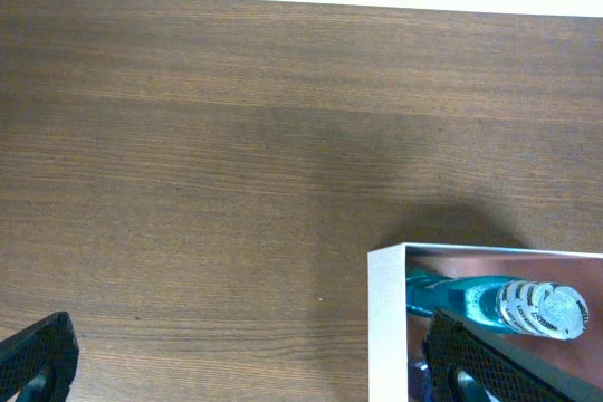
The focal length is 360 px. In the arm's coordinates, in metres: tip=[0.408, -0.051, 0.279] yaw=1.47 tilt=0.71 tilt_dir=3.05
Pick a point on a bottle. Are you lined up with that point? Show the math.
Bottle: pixel (513, 305)
Spot straight below the gripper: (254, 304)
Offset right in the image: about 0.158 m
Offset up in the image: about 0.004 m
Image right, in the arm's axes = (cos(yaw), sin(yaw)) = (cos(1.47), sin(1.47)) = (0.101, 0.995)
Image up, in the arm's axes = (-sin(yaw), cos(yaw)) = (-0.995, 0.101)
Move = offset right * image right + offset up * image up = 0.158 * (0.101, 0.995) + 0.004 * (-0.995, 0.101) = (0.012, 0.158) m
Target = tip + move = (0.408, -0.051) + (0.012, 0.158) = (0.420, 0.107) m
Distance to move = sqrt(0.012^2 + 0.158^2) = 0.158 m
Lined up (within 0.02 m)? 0.158 >= 0.02, so no
